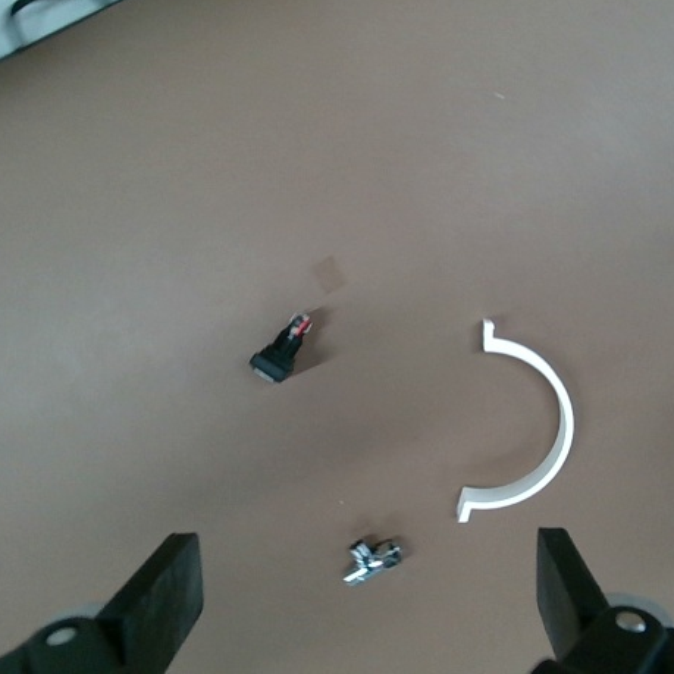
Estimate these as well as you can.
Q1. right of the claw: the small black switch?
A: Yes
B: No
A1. B

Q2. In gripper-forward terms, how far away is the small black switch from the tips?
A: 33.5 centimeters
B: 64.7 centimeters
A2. A

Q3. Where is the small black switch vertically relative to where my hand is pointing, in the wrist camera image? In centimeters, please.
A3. Up 1.0 centimeters.

